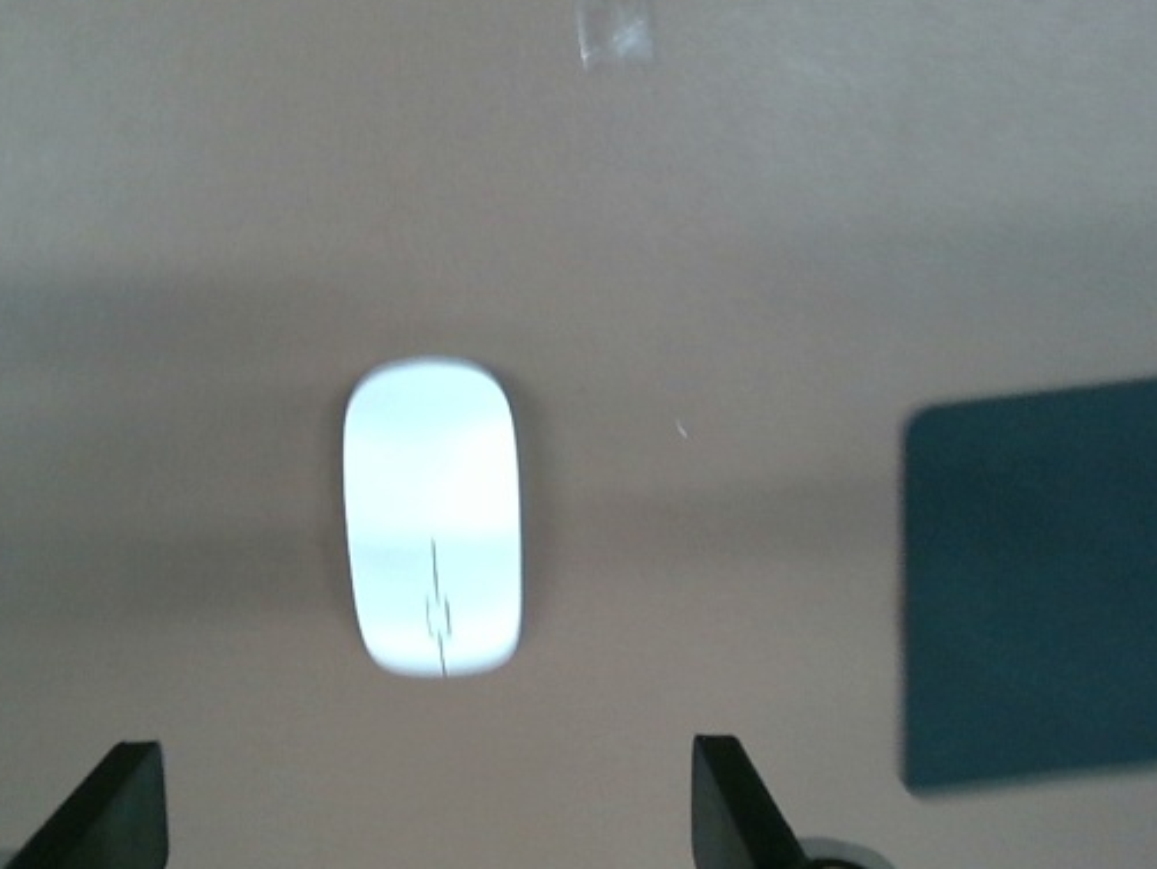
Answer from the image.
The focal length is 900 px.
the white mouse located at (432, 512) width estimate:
6.1 centimetres.
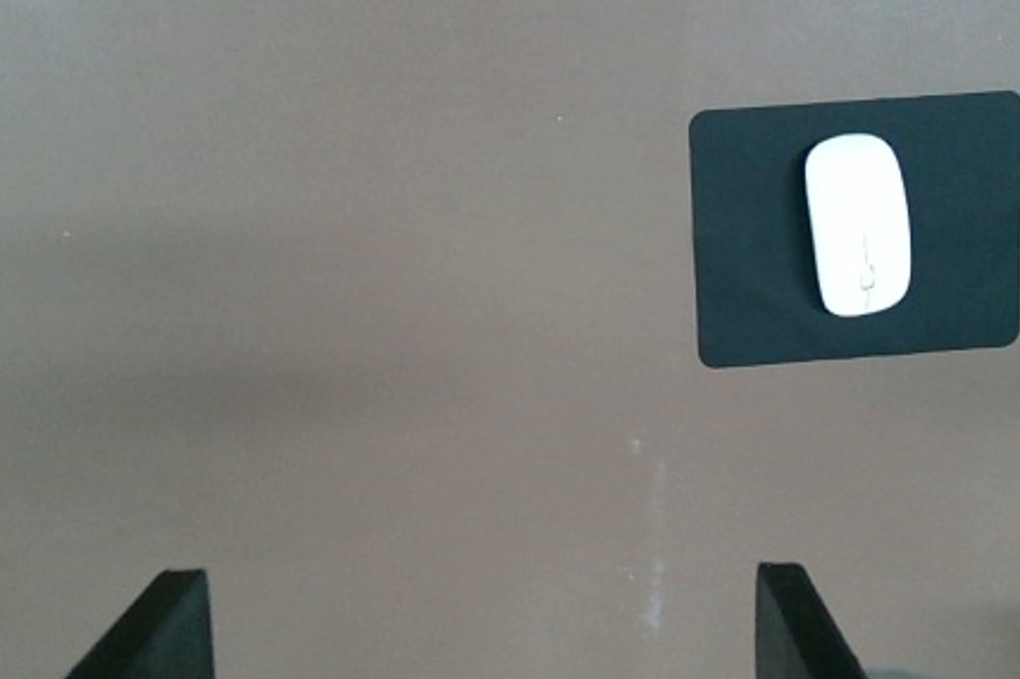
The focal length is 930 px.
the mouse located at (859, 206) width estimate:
6.2 centimetres.
